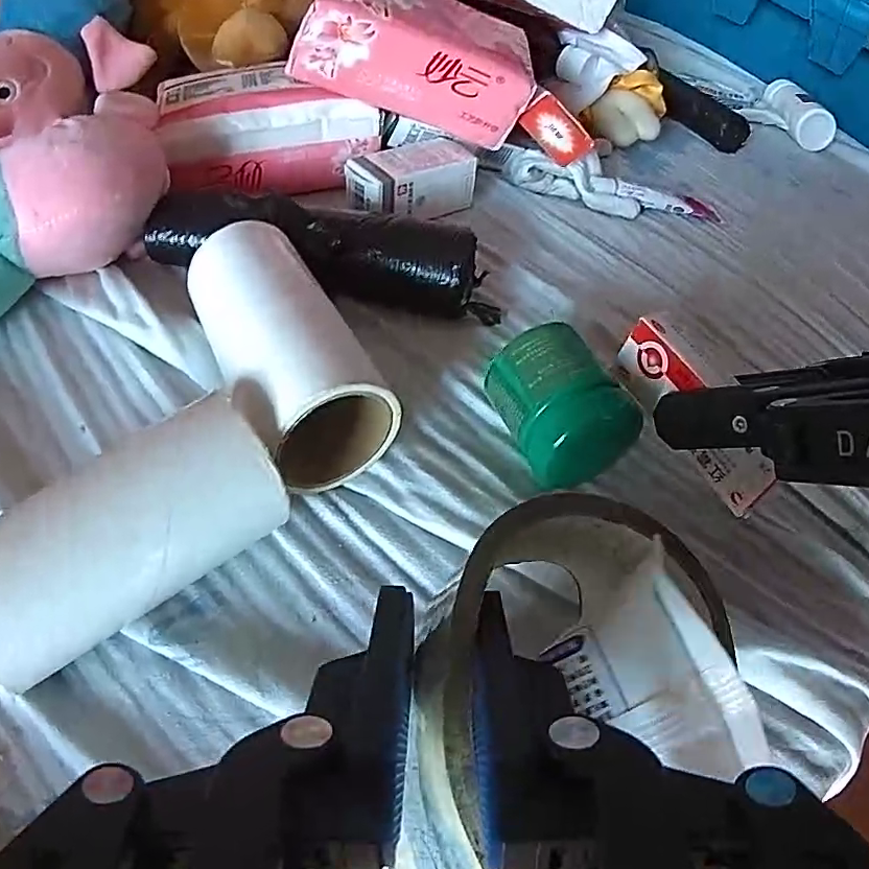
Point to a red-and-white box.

(661,361)

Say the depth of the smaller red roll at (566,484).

I don't see the smaller red roll anywhere in the frame.

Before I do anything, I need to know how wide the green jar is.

Approximately 3.7 cm.

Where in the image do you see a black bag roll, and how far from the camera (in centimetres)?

(374,247), 24.8 cm

